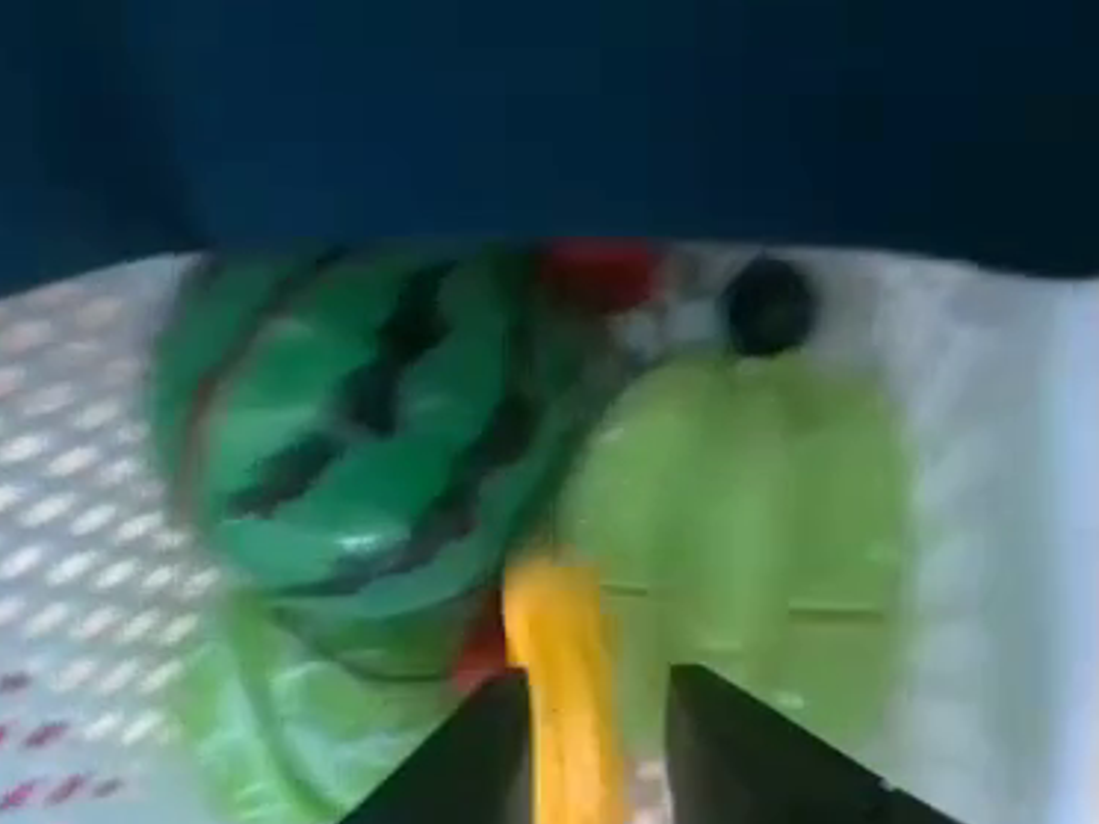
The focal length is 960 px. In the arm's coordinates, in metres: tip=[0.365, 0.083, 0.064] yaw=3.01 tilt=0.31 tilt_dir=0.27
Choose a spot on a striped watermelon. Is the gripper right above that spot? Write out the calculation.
Striped watermelon: at (376, 403)
Going straight down, the gripper lands at: (633, 604)
Gap right in the picture ≈ -0.035 m
Gap up in the picture ≈ 0.026 m
Picture right, in the arm's axes = (cos(yaw), sin(yaw)) = (cos(3.01), sin(3.01)) = (-0.991, 0.131)
Picture up, in the arm's axes = (-sin(yaw), cos(yaw)) = (-0.131, -0.991)
Move = gap right × picture right + gap up × picture up = -0.035 × (-0.991, 0.131) + 0.026 × (-0.131, -0.991) = (0.031, -0.030) m
Target = tip + move = (0.365, 0.083) + (0.031, -0.030) = (0.396, 0.053) m
Distance to move = √(0.031² + (-0.030)²) = 0.043 m
Lined up (within 0.02 m)? 0.043 ≥ 0.02, so no
